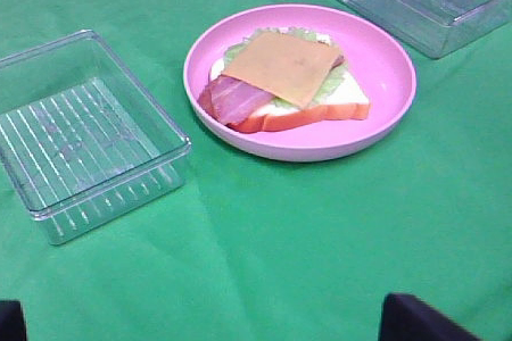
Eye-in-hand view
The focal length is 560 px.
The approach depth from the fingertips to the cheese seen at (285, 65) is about 42.8 cm.
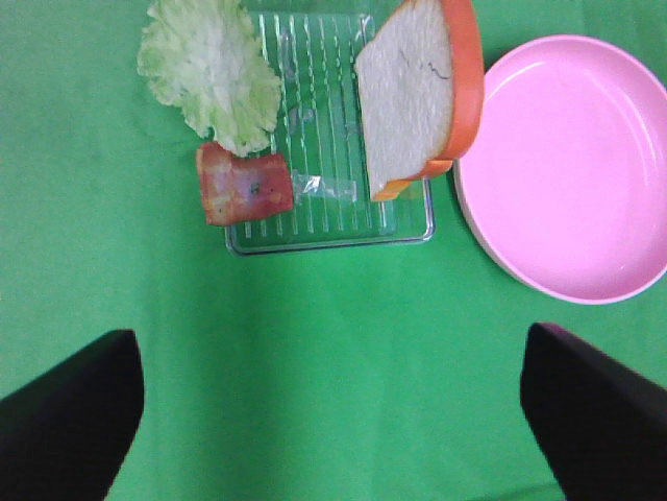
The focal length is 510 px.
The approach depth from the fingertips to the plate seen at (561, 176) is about 30.1 cm.
